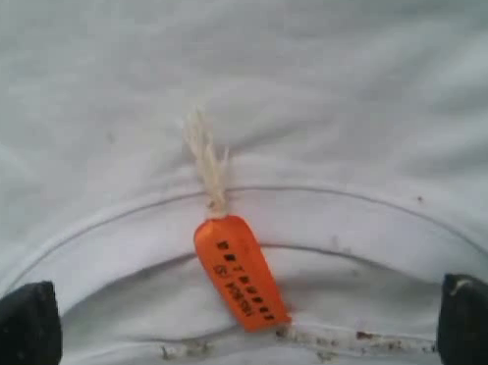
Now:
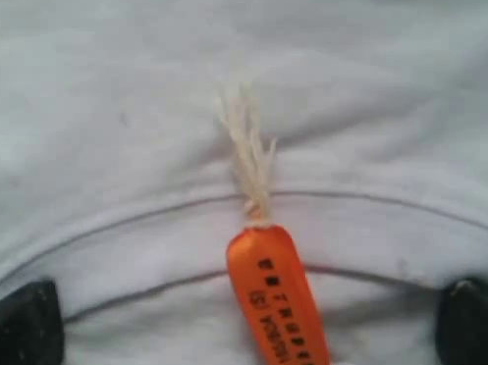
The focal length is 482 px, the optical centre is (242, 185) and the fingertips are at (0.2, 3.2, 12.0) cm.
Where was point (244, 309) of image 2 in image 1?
[212, 278]
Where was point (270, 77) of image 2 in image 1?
[219, 101]
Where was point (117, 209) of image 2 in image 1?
[113, 207]
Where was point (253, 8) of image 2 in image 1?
[203, 48]
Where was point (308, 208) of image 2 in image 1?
[260, 199]
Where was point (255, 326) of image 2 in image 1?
[222, 290]
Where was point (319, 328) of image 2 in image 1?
[275, 289]
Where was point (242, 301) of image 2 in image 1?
[209, 273]
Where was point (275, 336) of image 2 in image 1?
[239, 296]
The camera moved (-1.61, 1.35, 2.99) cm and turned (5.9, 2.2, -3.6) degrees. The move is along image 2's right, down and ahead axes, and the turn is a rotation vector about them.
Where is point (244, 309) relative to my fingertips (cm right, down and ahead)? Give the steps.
In image 1: (212, 278)
Lens distortion: small
With the camera's turn undone = (212, 278) rotated by (-5.9, -2.2, 3.6) degrees = (185, 328)
Disparity in x = 185 - 244 = -59 px
Pixels from centre = 185 - 242 = -57 px
Depth = (focal length * move right - pixels from centre * move ahead) / disparity = (482 * (-1.61) - (-57) * 2.99) / (-59) = (-776.02 - (-170.43)) / (-59) = -605.59 / (-59) = 10.3 cm
Right of the camera = (x - centre x) * depth / focal length = (244 - 242) * 10.3 / 482 = 0.0 cm
Down from the camera = (y - centre y) * depth / focal length = (309 - 185) * 10.3 / 482 = 2.6 cm
From the fingertips = (right, down, depth) - fingertips = (0.0, 2.6, 10.3) - (0.2, 3.2, 12.0) = (-0.2, -0.6, -1.7) cm
If I closed now, would that point be between the fingertips? maybe
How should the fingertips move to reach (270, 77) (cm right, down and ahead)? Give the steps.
In image 1: (219, 101)
Lens distortion: small
With the camera's turn undone = (219, 101) rotated by (-5.9, -2.2, 3.6) degrees = (205, 149)
Disparity in y = 149 - 77 = 72 px
Pixels from centre = 149 - 185 = -36 px
Depth = (focal length * move down - pixels from centre * move ahead) / disparity = (482 * 1.35 - (-36) * 2.99) / 72 = (650.7 - (-107.64)) / 72 = 758.34 / 72 = 10.5 cm
Right of the camera = (x - centre x) * depth / focal length = (270 - 242) * 10.5 / 482 = 0.6 cm
Down from the camera = (y - centre y) * depth / focal length = (77 - 185) * 10.5 / 482 = -2.4 cm
From the fingertips = (right, down, depth) - fingertips = (0.6, -2.4, 10.5) - (0.2, 3.2, 12.0) = (0.4, -5.6, -1.5) cm
If I closed now, would that point be between the fingertips? no
